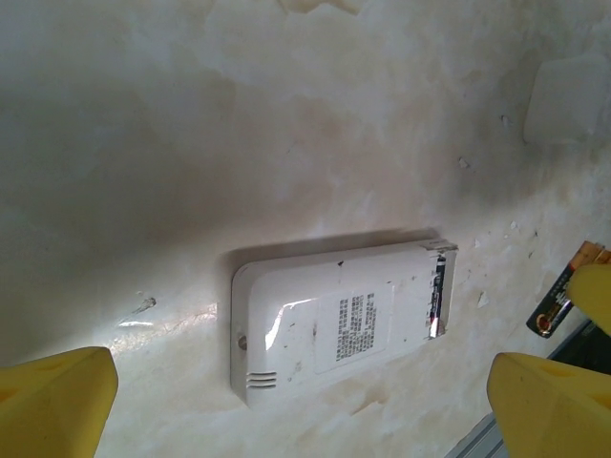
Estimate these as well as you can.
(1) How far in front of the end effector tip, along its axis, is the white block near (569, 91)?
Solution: 17.5 centimeters
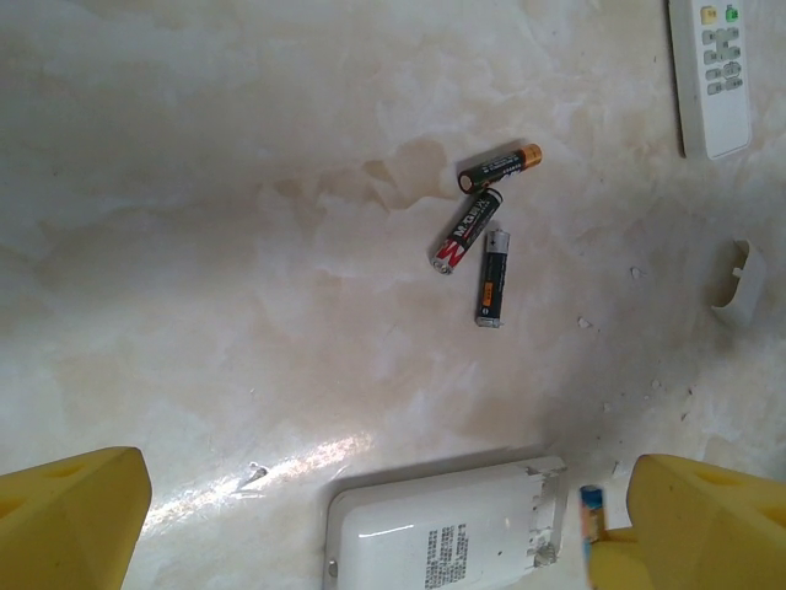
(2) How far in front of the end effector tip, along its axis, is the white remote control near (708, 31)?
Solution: 23.4 centimeters
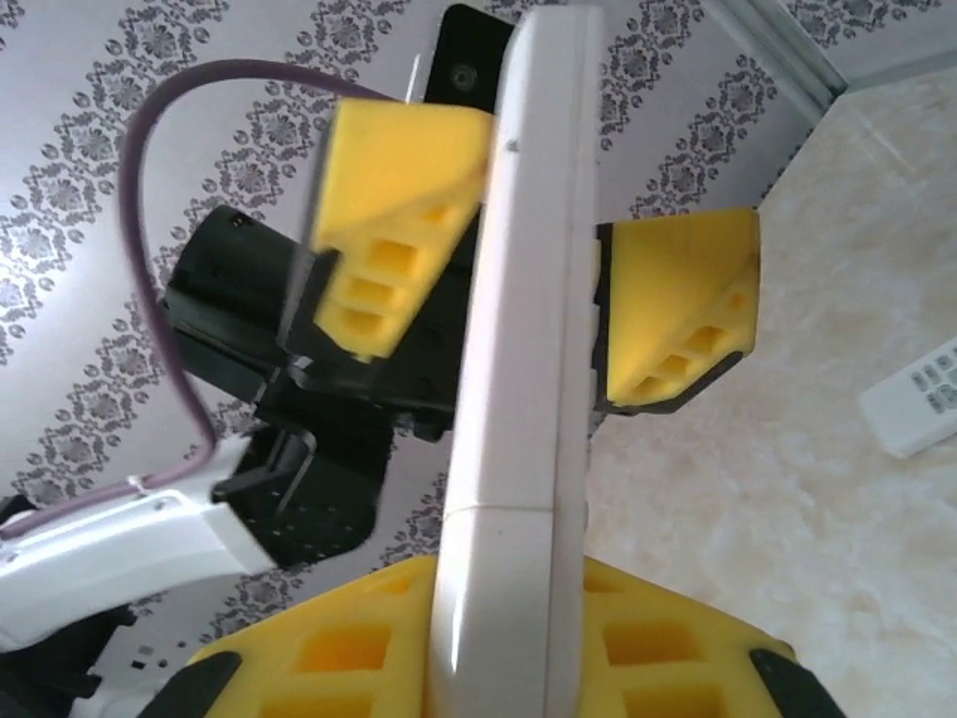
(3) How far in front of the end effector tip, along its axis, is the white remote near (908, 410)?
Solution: 25.2 centimeters
